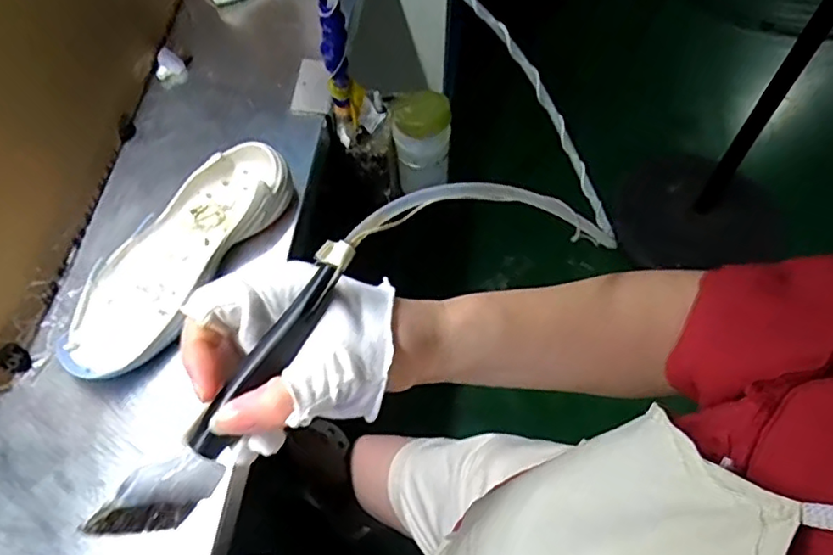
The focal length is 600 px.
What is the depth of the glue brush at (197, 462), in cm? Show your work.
Edges: (351, 240), (96, 535)
Real span across the view ≈ 17.4 cm
Span in pixels = √((351 - 96)² + (535 - 240)²) = 390 px
Distance from the camera = focal length × real span / span in pixels = 600 × 17.4 / 390 = 26.8 cm
